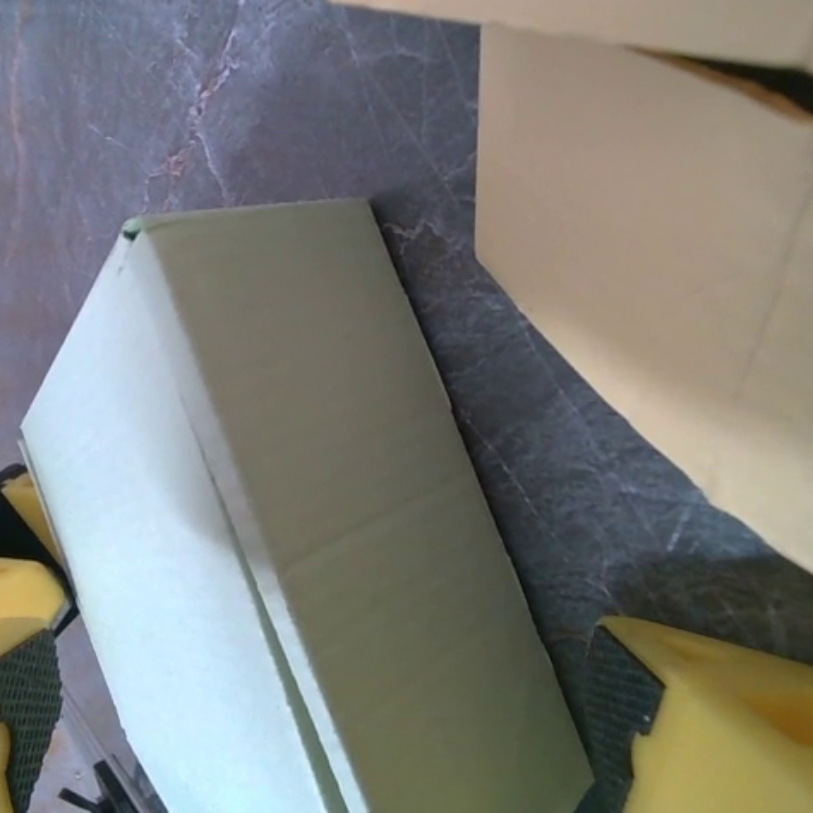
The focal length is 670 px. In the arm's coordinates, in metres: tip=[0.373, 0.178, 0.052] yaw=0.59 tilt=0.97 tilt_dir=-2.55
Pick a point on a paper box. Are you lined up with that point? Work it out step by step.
Paper box: pixel (304, 608)
Spot straight below the gripper: (320, 648)
Offset right in the image ~ 0.001 m
Offset up in the image ~ 0.010 m
Image right, in the arm's axes = (cos(yaw), sin(yaw)) = (cos(0.59), sin(0.59)) = (0.831, 0.556)
Image up, in the arm's axes = (-sin(yaw), cos(yaw)) = (-0.556, 0.831)
Move = offset right * image right + offset up * image up = 0.001 * (0.831, 0.556) + 0.010 * (-0.556, 0.831) = (-0.005, 0.009) m
Target = tip + move = (0.373, 0.178) + (-0.005, 0.009) = (0.368, 0.187) m
Length of the move = sqrt((-0.005)**2 + 0.009**2) = 0.010 m
Lined up (within 0.02 m)? 0.010 < 0.02, so yes
